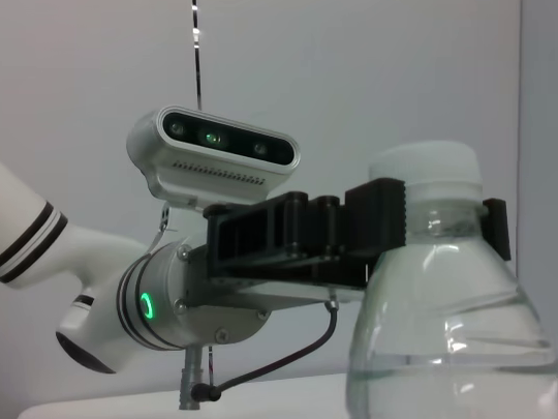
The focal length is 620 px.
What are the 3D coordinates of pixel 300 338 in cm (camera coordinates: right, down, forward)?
(2.7, 16.1, 78.1)

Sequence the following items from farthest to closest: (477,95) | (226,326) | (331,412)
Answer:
(477,95)
(331,412)
(226,326)

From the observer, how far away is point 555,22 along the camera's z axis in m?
0.688

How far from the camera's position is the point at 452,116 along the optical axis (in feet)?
2.526

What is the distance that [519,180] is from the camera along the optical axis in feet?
2.576

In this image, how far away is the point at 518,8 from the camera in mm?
758

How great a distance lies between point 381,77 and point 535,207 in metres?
0.246

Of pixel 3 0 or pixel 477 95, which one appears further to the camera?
pixel 477 95

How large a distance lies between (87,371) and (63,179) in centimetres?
22.2

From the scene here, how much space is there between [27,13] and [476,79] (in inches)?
20.44

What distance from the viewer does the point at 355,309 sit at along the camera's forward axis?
2.583 ft

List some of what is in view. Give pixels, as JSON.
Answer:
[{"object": "bottle", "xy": [455, 343]}]

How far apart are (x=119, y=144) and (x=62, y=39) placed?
0.407 ft

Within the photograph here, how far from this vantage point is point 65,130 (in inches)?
27.70

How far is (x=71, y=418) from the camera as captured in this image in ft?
2.231

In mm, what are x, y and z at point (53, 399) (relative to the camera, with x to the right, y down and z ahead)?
(-256, 217, 731)

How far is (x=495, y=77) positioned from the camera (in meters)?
0.770

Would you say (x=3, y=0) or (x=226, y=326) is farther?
(x=3, y=0)
